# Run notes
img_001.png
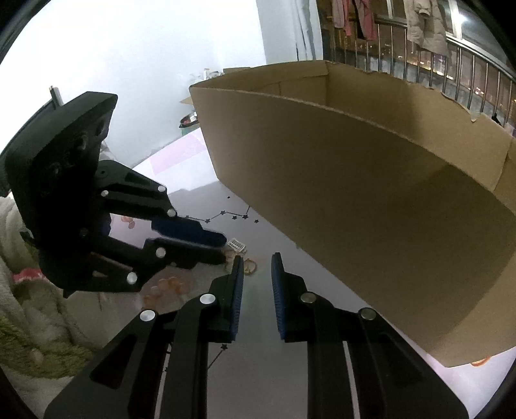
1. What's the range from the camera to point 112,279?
9.6 cm
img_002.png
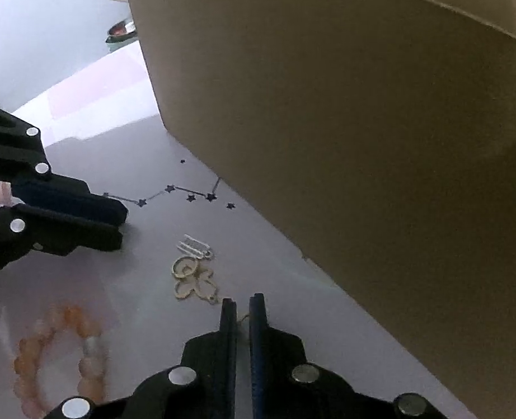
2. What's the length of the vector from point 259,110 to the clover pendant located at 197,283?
7.6 cm
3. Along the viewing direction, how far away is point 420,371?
10.9 cm
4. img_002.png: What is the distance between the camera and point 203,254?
15.1 cm
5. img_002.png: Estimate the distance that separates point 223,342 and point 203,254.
6.4 cm
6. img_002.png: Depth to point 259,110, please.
10.9 cm
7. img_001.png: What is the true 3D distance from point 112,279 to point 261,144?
12.4 cm
